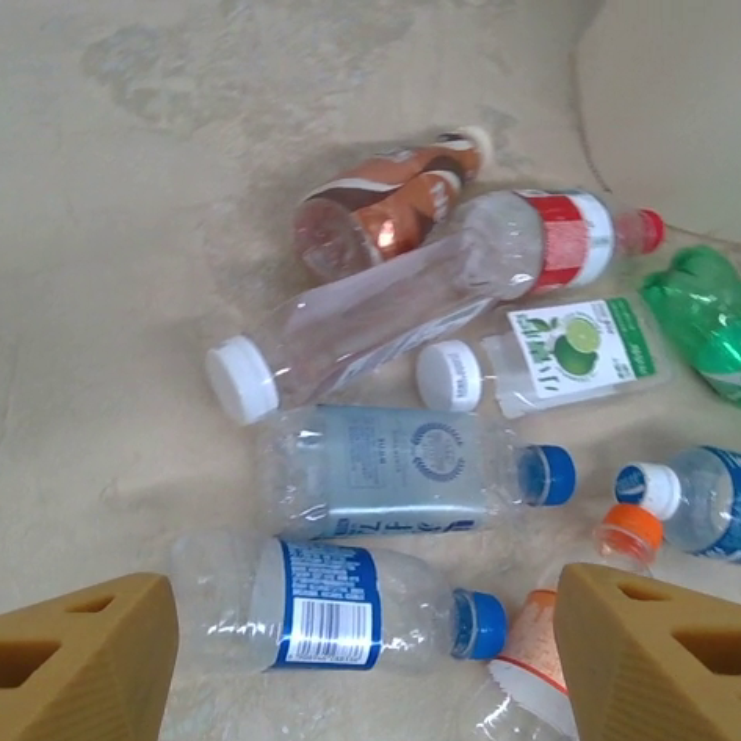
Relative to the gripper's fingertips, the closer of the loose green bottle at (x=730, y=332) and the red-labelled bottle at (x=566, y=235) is the red-labelled bottle.
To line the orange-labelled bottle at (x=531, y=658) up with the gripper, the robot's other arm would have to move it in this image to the left.
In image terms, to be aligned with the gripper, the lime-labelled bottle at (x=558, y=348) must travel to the left.
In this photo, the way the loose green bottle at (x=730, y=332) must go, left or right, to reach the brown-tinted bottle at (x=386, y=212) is left.
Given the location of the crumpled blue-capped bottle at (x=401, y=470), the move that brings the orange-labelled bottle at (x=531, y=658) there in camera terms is 59 millimeters left, 85 millimeters up and 1 millimeter forward.
